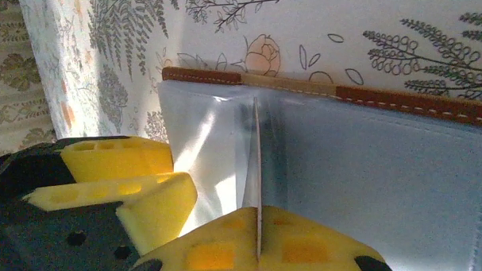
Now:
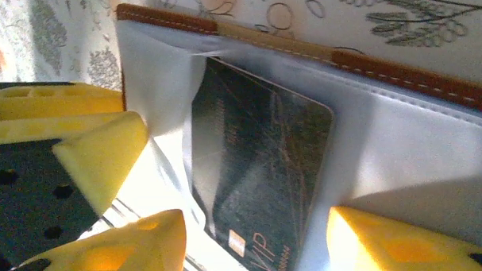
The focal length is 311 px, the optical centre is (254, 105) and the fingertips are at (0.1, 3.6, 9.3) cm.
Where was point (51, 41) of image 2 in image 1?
[114, 102]
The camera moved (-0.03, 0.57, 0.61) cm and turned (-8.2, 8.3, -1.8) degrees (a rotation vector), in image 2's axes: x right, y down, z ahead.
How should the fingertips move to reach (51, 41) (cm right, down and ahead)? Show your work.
In image 1: (114, 102)
Lens distortion: small
Corrected for the turn = (114, 102) rotated by (8.2, -8.3, 1.8) degrees = (54, 49)
Parallax in y = 49 - 41 = 8 px, too small to triangulate
Depth by eye ≈ 22.5 cm
Right of the camera ≈ -14.9 cm
Down from the camera ≈ -4.7 cm
From the fingertips = (right, down, depth) - fingertips = (-14.9, -4.7, 22.5) - (0.1, 3.6, 9.3) = (-15.0, -8.3, 13.2) cm
Is that point where the fingertips would close? no
